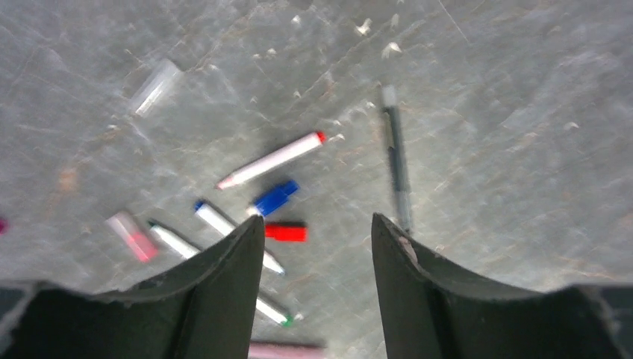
From the viewpoint of this photo, the spot at column 459, row 148 is 25 centimeters away.
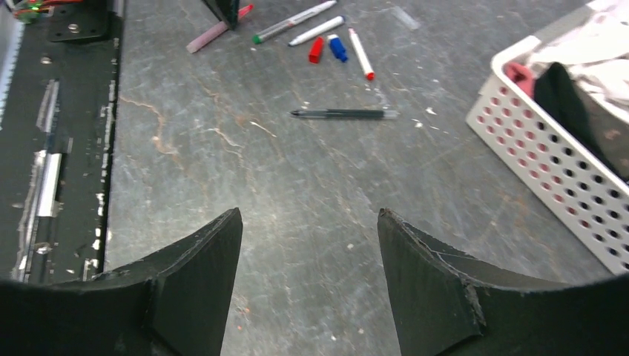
From the viewpoint of this photo, the spot at column 320, row 150 is 34 centimeters away.
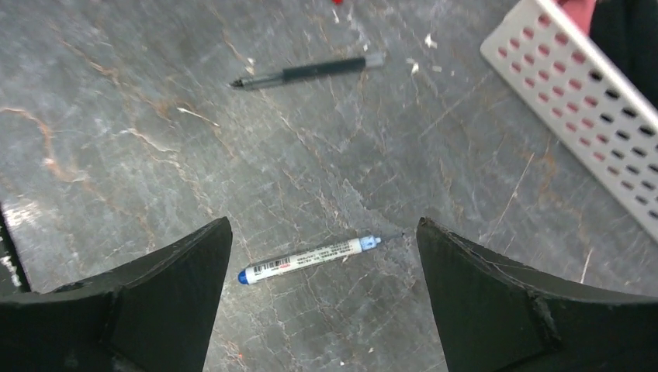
From the viewpoint of this photo, the spot at column 582, row 86 is 21 centimeters away.
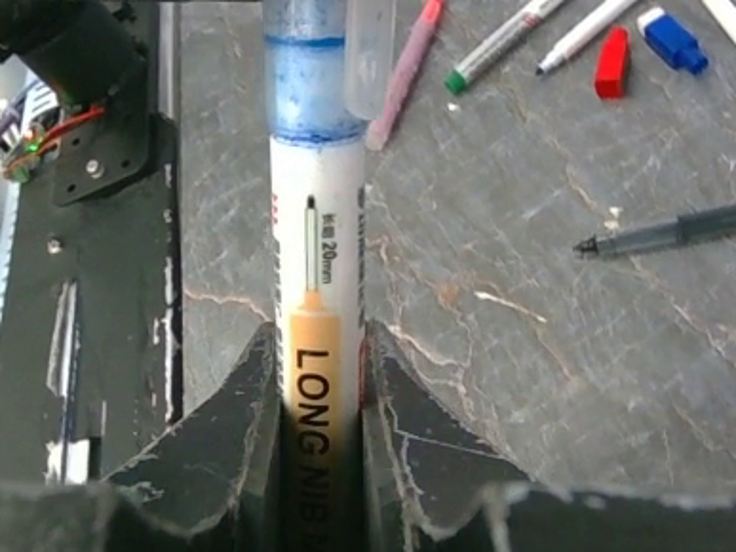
From the viewpoint of this photo, the spot at column 107, row 419 is 40 centimeters away.
